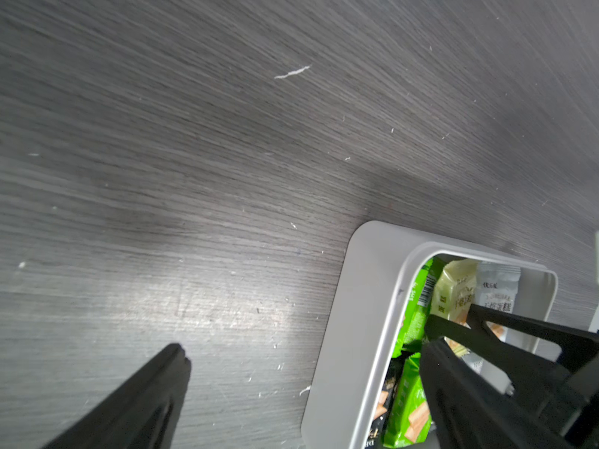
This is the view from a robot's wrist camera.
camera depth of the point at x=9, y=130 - 3.9 in
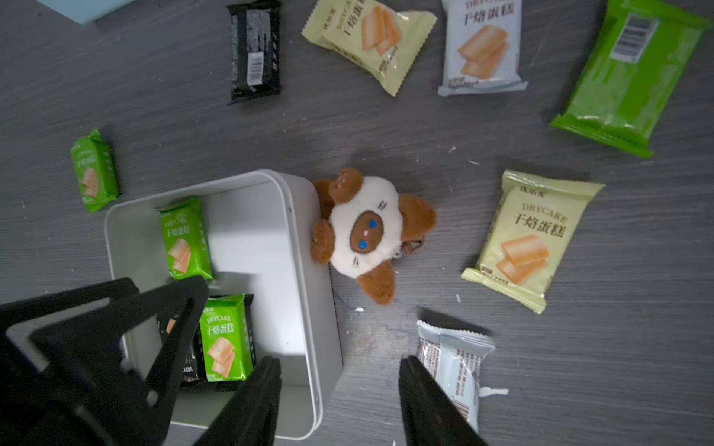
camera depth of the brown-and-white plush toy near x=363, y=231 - 7.1 in
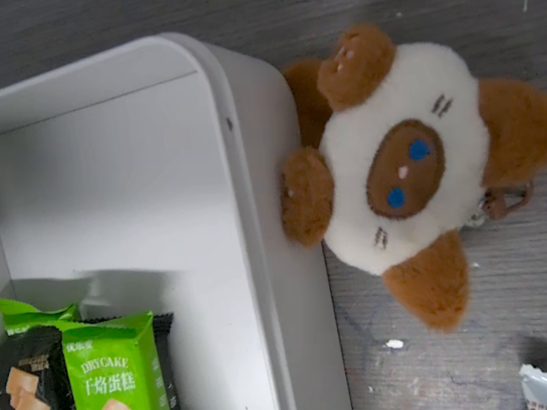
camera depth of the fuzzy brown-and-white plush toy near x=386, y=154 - 5.6 in
